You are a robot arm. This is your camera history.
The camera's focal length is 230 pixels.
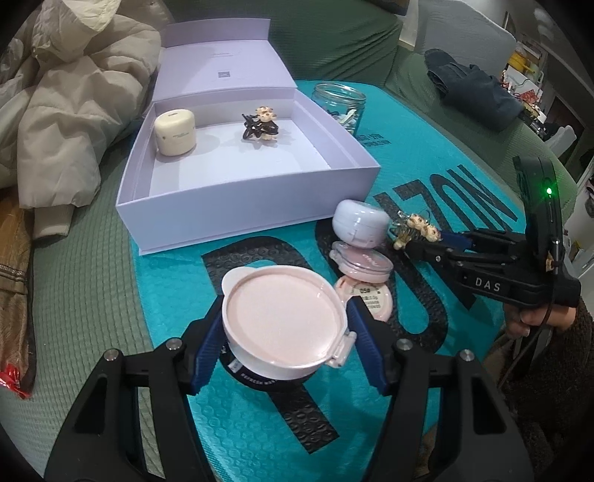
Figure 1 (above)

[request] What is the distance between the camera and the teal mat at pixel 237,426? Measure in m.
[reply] 0.109 m
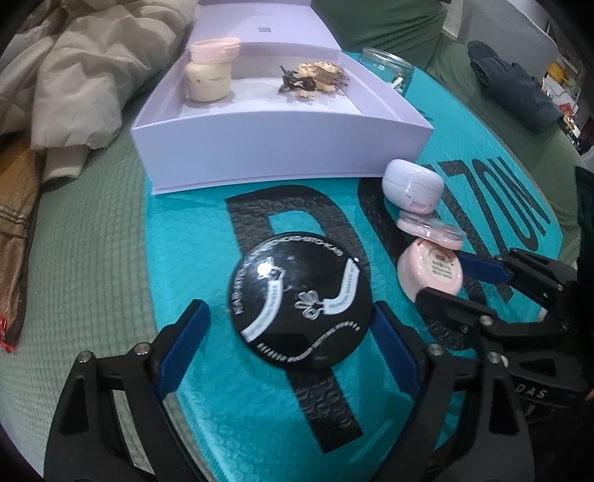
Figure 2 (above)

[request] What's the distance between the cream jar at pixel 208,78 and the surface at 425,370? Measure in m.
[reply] 0.285 m
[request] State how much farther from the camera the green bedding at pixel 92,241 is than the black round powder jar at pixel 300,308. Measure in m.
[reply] 0.036 m
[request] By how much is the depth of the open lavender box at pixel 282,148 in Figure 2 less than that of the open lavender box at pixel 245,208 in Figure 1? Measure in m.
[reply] 0.031 m
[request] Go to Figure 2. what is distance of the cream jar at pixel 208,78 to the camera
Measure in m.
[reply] 0.188 m
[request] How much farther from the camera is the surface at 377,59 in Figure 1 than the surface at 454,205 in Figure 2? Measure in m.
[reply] 0.370 m
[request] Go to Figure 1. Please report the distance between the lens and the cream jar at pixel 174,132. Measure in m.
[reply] 0.219 m
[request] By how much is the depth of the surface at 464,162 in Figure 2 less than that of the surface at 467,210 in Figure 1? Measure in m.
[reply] 0.042 m
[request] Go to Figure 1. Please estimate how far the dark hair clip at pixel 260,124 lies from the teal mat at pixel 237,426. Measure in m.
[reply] 0.310 m
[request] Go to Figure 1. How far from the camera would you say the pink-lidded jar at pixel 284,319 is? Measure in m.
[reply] 0.098 m
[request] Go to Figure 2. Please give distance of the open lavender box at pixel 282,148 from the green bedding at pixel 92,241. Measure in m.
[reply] 0.163 m
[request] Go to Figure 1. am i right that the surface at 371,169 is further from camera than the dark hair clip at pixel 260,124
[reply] no
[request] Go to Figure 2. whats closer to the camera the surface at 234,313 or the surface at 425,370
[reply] the surface at 425,370
